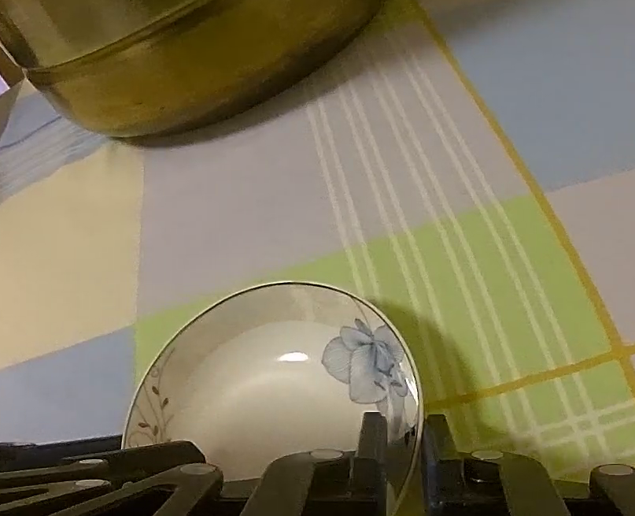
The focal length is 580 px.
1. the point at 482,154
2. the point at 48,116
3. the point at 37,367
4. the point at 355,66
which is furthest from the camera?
the point at 48,116

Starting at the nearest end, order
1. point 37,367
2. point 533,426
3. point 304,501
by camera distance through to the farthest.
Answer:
point 304,501, point 533,426, point 37,367

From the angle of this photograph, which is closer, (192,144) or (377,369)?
(377,369)

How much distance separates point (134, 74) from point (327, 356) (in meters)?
0.181

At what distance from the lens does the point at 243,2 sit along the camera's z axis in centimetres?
25.3

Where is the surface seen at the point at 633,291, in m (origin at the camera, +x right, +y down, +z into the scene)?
(0.102, 0.010, 0.171)

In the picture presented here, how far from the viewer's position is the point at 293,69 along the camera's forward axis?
11.52 inches

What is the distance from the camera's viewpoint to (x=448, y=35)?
0.287 meters

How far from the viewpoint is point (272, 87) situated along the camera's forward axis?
11.66 inches

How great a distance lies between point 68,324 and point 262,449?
147 millimetres

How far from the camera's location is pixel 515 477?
86 mm

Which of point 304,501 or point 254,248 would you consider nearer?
point 304,501

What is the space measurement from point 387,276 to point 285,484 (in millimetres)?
131

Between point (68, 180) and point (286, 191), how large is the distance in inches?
6.79

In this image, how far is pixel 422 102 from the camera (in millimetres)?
263

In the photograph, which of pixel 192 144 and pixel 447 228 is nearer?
pixel 447 228

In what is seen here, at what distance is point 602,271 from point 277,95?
197 mm

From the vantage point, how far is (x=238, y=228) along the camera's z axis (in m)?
0.258

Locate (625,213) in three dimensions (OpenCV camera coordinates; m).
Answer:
(0.108, -0.017, 0.188)

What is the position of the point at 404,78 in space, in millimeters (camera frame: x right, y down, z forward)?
(41, -88, 278)

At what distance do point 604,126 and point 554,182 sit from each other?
37mm

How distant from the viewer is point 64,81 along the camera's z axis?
0.290m

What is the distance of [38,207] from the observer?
0.347 metres
